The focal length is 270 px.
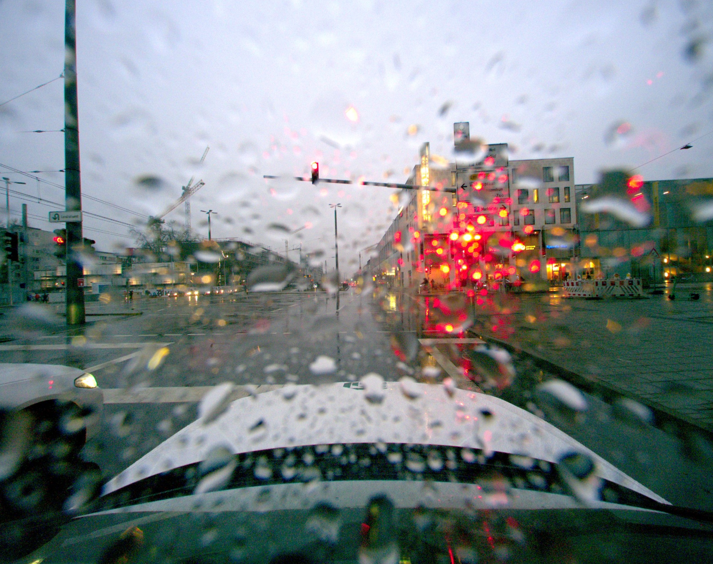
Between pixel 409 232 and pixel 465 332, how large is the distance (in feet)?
152

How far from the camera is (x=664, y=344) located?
5177 mm

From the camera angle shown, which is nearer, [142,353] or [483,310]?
[142,353]

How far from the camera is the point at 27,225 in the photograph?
9490 millimetres

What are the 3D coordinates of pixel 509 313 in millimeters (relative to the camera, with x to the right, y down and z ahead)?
(5896, 1303, 10642)

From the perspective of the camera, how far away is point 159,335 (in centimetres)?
787

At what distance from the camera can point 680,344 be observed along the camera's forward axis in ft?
16.9

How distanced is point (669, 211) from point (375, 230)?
171 feet

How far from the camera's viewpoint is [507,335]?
685 cm

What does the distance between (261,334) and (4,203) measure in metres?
10.1

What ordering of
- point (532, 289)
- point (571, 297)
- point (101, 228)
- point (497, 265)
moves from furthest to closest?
point (497, 265) > point (532, 289) > point (571, 297) > point (101, 228)

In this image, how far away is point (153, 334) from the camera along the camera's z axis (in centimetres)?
788

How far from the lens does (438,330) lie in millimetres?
7943

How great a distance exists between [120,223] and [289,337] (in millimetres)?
9482

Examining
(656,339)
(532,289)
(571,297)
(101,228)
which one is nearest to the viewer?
(656,339)

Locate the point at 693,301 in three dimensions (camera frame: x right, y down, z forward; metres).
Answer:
(14.32, 0.89, 11.52)

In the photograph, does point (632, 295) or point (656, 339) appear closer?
point (656, 339)

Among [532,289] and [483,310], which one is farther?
[532,289]

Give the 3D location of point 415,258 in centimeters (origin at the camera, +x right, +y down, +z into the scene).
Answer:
(977, -393, 4839)

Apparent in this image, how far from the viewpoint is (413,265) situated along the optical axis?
5087 cm

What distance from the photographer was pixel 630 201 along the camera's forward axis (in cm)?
4710

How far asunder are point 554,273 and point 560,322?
1903 inches

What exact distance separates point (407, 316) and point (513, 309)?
4442 centimetres
